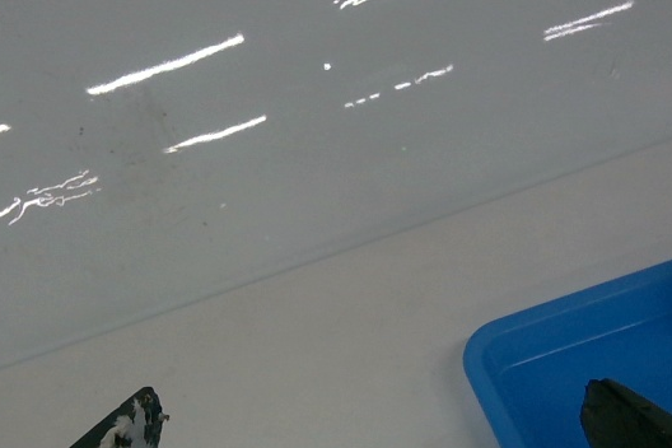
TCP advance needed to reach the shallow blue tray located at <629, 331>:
9 inches
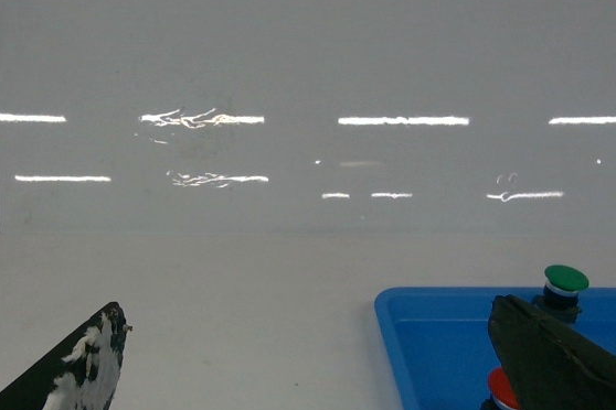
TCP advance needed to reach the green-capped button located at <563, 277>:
11 inches
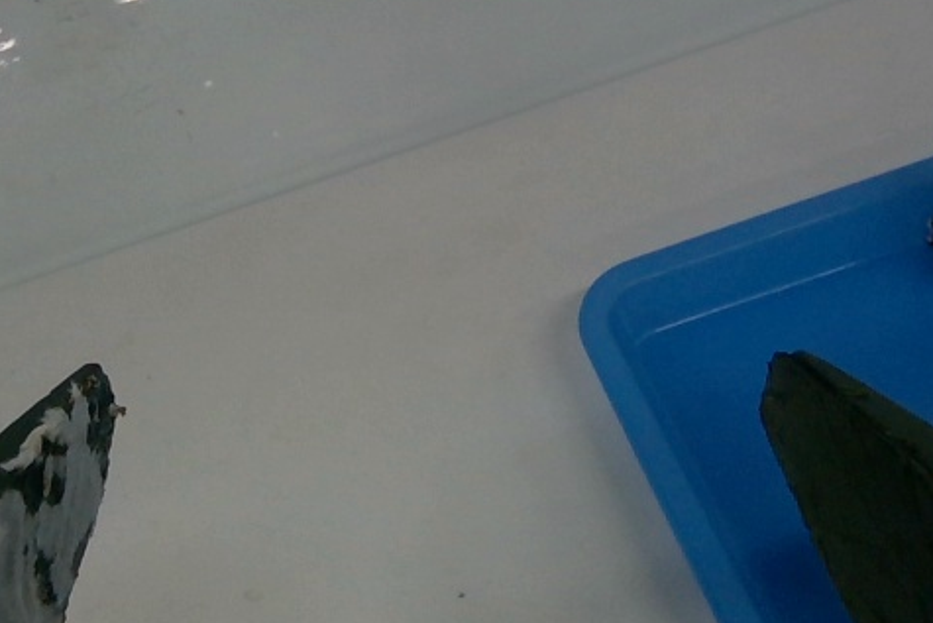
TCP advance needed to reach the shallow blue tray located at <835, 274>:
9 inches
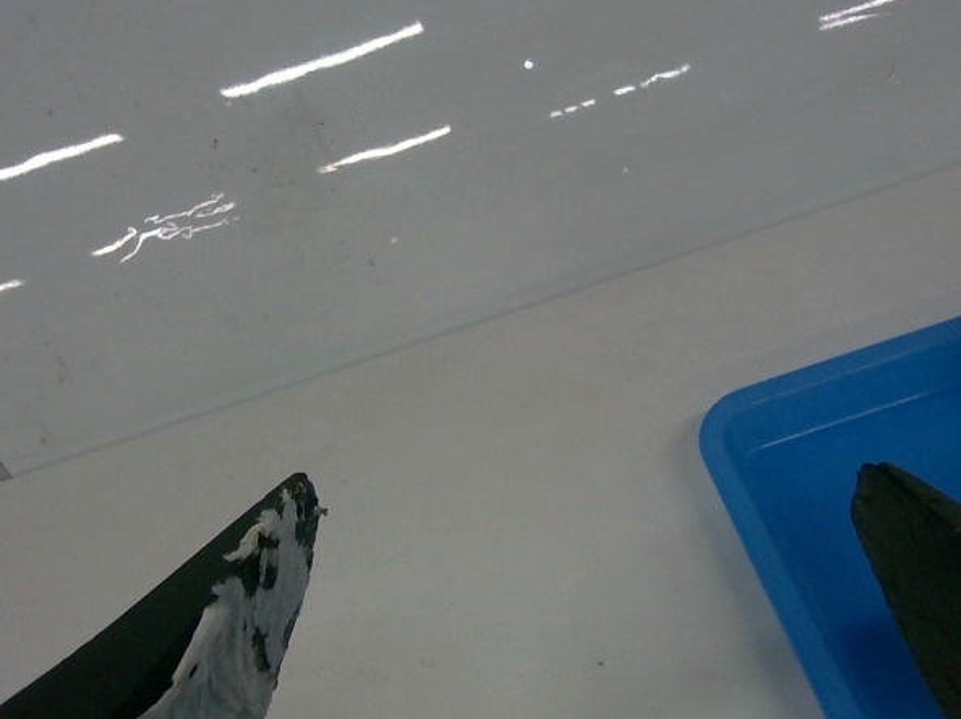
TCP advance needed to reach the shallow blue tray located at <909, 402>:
9 inches
